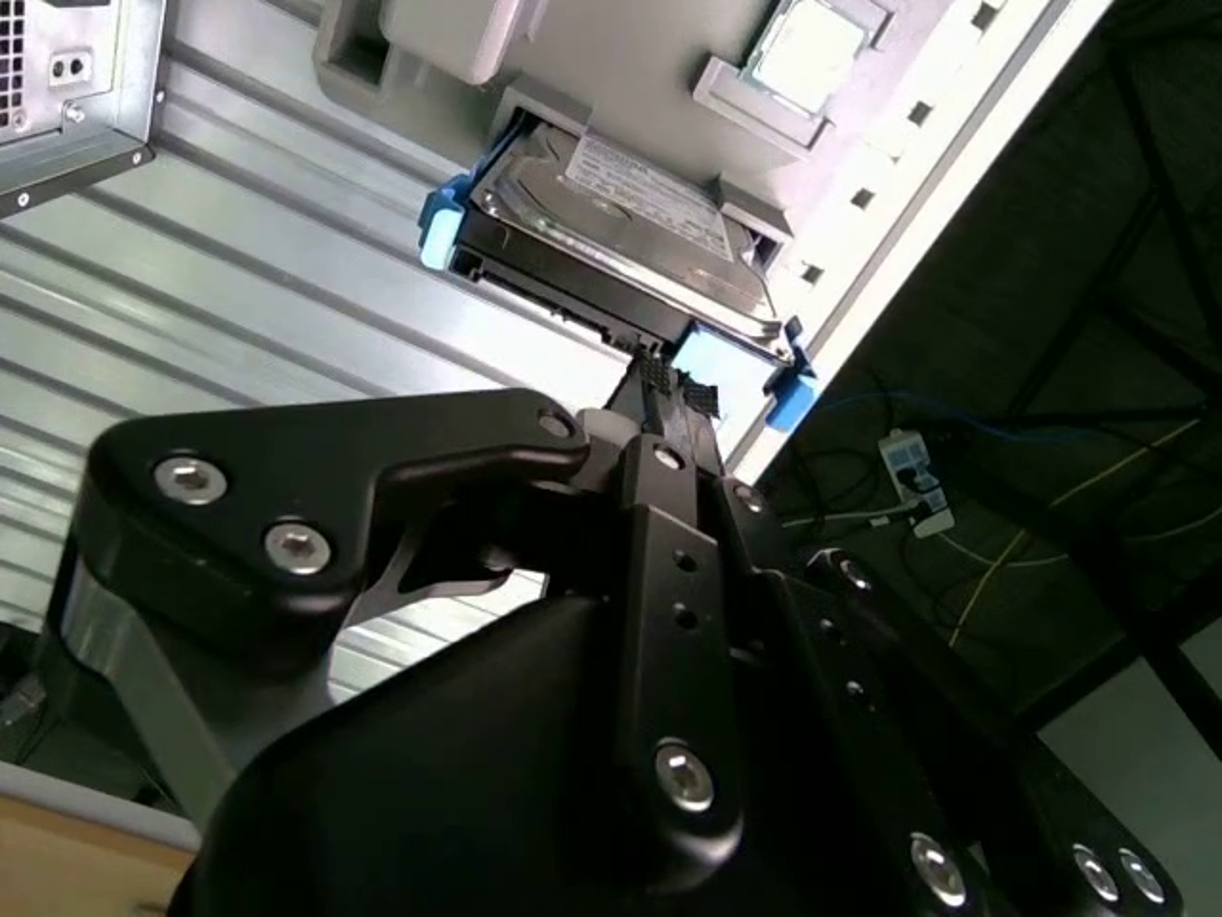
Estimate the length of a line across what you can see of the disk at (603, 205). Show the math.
Actual size ≈ 9.0 cm
Endpoints: (503, 155), (762, 286)
Size in the image = sqrt((762 - 503)^2 + (286 - 155)^2) = 290 px
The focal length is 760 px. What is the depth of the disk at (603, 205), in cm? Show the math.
Distance from the camera = focal length * actual size / size in the image = 760 * 9.0 / 290 = 23.6 cm
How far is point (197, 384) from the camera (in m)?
0.406
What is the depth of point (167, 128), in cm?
33.5
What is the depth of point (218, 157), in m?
0.341
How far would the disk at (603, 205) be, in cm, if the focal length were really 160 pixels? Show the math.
Distance from the camera = focal length * actual size / size in the image = 160 * 9.0 / 290 = 5.0 cm
